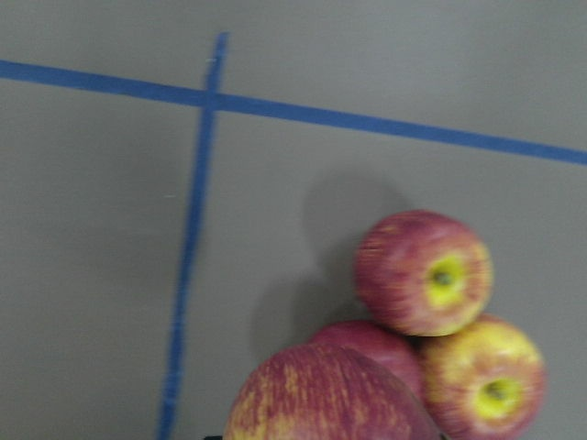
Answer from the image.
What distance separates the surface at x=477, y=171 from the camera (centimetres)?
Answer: 26.7 cm
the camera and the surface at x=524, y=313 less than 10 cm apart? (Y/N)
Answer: N
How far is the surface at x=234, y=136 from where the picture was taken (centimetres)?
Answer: 24.2 cm
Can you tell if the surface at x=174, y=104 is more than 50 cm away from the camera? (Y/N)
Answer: N
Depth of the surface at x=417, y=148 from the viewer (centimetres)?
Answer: 25.9 cm
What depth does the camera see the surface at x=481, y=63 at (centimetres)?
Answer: 26.4 cm
